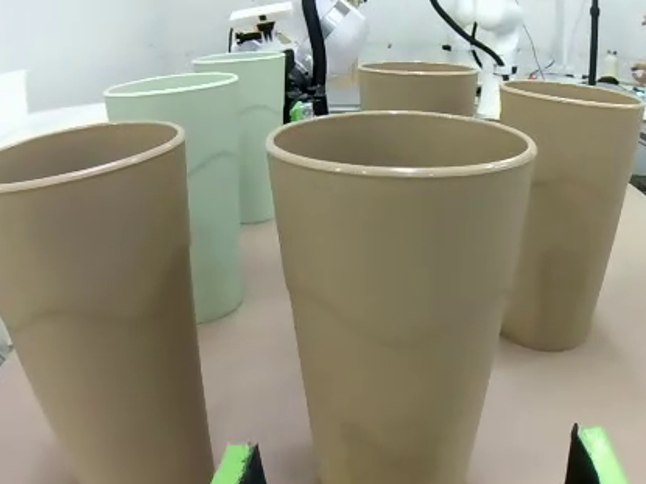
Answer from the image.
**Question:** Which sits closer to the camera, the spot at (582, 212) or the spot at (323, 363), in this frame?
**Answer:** spot at (323, 363)

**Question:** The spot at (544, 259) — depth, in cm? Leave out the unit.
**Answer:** 30.7

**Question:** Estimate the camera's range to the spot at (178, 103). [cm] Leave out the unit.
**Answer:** 31.3

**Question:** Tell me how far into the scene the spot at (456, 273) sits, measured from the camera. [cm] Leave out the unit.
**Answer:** 15.4

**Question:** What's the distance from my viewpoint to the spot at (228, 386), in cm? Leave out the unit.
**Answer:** 31.7

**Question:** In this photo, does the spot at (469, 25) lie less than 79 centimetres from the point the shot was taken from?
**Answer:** no

